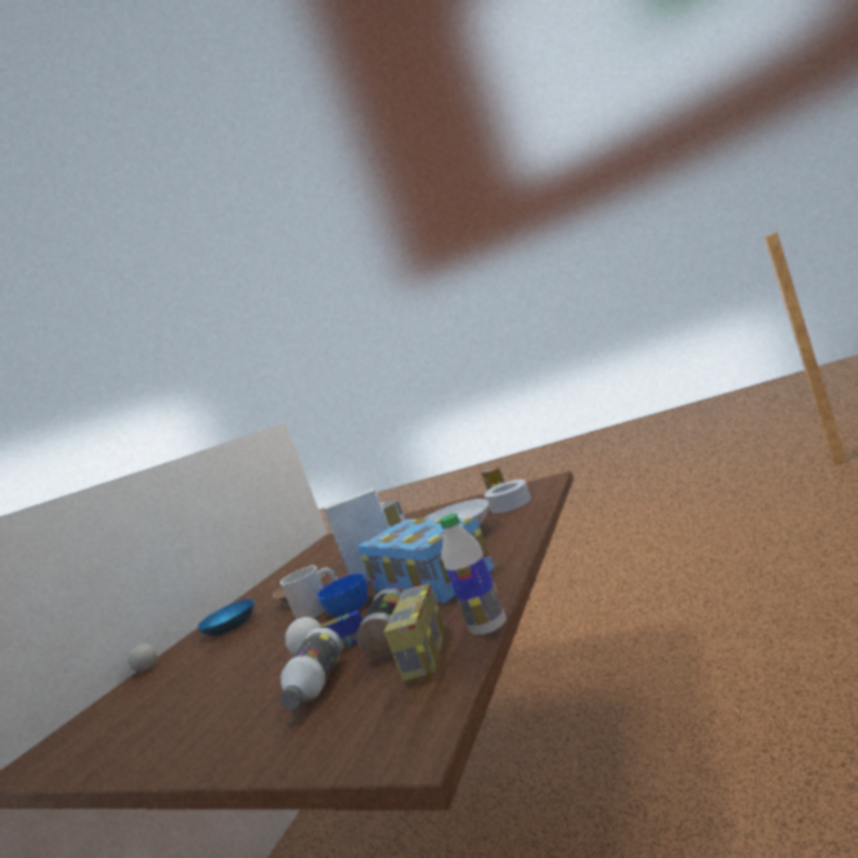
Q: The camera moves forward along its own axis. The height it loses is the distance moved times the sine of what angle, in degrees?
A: 4°
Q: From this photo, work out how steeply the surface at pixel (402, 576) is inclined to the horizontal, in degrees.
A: 90°
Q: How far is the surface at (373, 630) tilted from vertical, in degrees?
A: 0°
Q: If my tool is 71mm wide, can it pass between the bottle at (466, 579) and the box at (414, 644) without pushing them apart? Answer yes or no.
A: no
